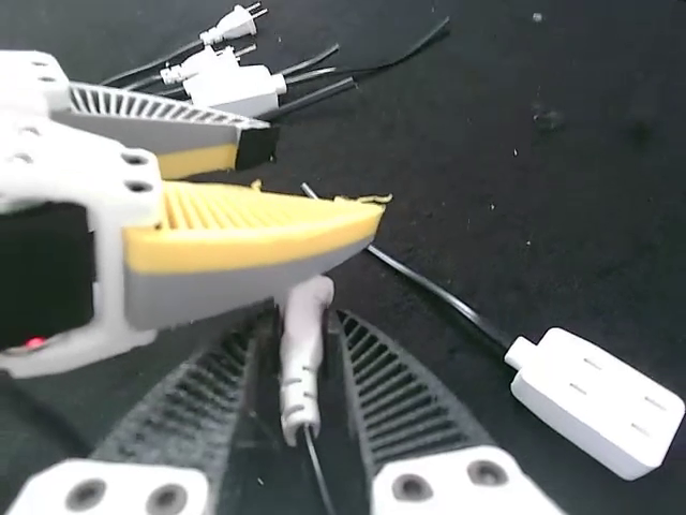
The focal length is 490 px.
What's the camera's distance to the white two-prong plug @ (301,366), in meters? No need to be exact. About 0.12 meters.
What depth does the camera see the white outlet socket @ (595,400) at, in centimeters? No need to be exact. About 16 centimeters.
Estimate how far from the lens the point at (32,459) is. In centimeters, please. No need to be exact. About 19 centimeters.
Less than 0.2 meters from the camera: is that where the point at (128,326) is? Yep.
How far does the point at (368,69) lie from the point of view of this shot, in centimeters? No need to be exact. About 32 centimeters.
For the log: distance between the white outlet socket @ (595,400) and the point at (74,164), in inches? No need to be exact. About 7 inches.
